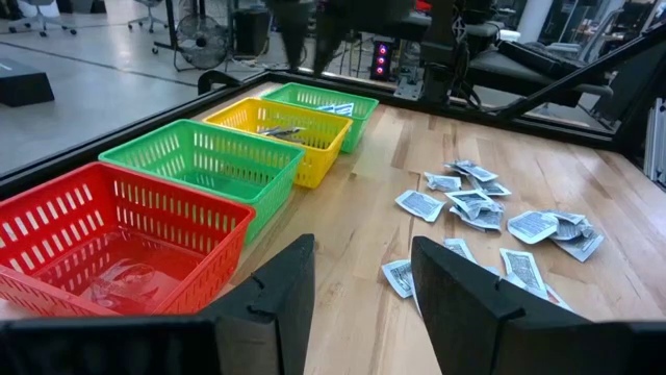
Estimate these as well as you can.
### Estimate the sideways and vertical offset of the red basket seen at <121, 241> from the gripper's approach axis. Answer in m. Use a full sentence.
It's 0.194 meters left and 0.082 meters down in the gripper's frame.

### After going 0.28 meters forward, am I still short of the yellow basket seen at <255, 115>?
yep

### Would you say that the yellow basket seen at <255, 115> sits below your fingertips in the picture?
Nope.

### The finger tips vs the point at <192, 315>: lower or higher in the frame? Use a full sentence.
The finger tips are higher in the frame.

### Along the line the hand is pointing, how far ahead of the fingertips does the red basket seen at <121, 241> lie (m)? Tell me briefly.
0.156 meters.

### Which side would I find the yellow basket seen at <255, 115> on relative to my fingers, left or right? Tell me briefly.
That's left.

